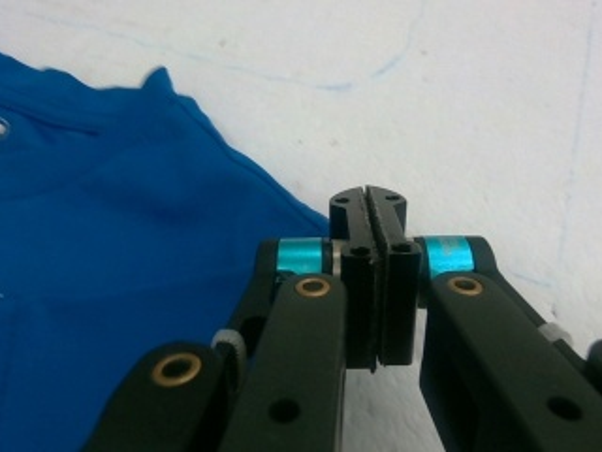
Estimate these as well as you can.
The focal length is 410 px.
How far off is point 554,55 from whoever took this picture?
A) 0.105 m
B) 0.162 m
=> B
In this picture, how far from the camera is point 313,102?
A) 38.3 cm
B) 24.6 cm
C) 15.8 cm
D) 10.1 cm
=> C
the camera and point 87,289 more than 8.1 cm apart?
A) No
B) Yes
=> B
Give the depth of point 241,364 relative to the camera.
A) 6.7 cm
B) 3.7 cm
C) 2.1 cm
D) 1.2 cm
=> A
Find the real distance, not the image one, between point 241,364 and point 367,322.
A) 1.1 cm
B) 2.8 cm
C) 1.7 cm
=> B
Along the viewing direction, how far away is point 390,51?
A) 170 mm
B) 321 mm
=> A
